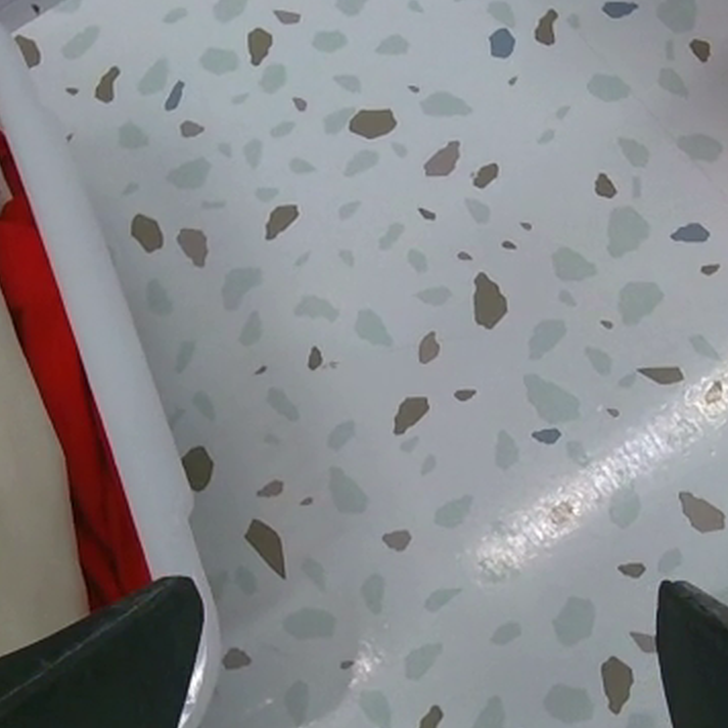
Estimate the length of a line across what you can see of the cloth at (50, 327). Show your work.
Actual span: about 1.6 cm
Endpoints: (18, 338), (69, 322)
Span in pixels = sqrt((69 - 18)^2 + (338 - 322)^2) = 53 px
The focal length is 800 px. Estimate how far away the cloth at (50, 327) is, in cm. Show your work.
Distance = focal length * actual span / span in pixels = 800 * 1.6 / 53 = 24.2 cm
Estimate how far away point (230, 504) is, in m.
0.326
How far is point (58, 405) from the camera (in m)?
0.241
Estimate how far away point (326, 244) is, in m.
0.348
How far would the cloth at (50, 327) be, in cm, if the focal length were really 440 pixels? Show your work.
Distance = focal length * actual span / span in pixels = 440 * 1.6 / 53 = 13.3 cm
